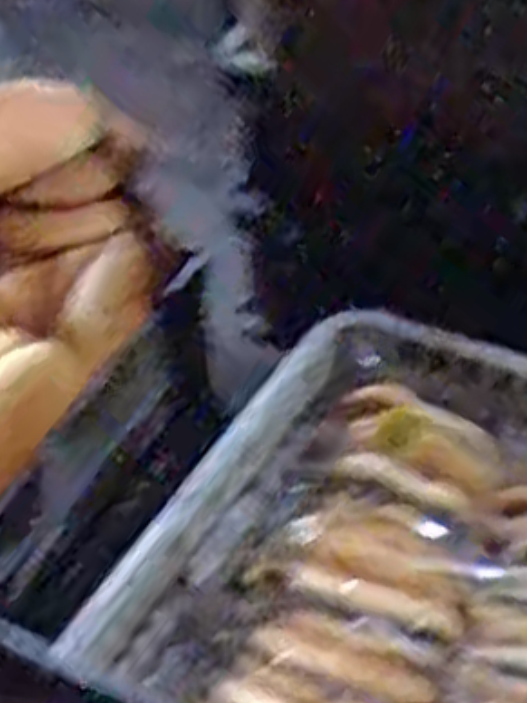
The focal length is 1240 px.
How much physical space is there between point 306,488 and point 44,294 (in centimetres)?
25.0

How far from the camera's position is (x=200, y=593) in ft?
2.725

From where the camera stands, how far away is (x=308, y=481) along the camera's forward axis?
2.999 feet

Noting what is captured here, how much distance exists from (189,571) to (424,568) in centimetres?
16.4

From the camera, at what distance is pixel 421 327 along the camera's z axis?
0.975 m

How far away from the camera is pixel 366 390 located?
96.6 centimetres

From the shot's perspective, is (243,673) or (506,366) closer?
(243,673)

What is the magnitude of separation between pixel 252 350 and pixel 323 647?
1.328 feet

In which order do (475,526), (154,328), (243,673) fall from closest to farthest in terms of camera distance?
(243,673)
(475,526)
(154,328)

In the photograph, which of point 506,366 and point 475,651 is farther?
point 506,366

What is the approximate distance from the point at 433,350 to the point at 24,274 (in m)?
0.318

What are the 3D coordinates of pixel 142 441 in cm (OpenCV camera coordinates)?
(-9.7, 7.2, 99.1)

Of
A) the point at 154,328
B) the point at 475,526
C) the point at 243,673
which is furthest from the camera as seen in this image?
the point at 154,328

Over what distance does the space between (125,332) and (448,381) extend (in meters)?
0.259

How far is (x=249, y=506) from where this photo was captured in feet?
2.956

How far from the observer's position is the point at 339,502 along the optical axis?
35.59 inches

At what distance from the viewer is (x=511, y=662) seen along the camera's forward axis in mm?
828

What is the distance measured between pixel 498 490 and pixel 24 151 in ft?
1.434

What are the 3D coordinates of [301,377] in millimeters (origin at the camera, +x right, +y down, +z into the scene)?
(30, 21, 969)

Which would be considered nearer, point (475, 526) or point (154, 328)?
point (475, 526)

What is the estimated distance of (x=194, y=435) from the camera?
1.025 meters

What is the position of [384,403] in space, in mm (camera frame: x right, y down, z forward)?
(94, 40, 956)

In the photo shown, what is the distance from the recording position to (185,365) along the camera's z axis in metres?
1.027
